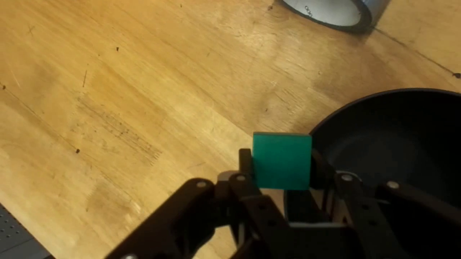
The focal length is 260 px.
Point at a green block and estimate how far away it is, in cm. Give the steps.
Pixel: (282, 149)
Endpoints: (252, 159), (310, 162)
Apparent size = √((310 − 252)² + (162 − 159)²) = 58 px
True size ≈ 3.2 cm
Distance from the camera = focal length × true size / apparent size = 260 × 3.2 / 58 = 14.3 cm
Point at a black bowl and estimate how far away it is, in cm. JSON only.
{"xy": [388, 139], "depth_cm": 24.1}
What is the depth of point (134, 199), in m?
0.329
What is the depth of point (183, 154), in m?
0.308
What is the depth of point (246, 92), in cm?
28.4
